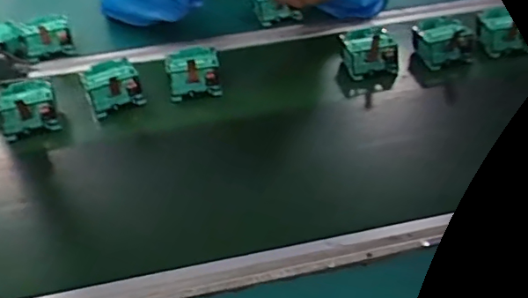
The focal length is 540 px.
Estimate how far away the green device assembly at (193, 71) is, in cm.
78.3
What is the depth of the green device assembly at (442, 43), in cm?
81.2
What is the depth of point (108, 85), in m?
0.745
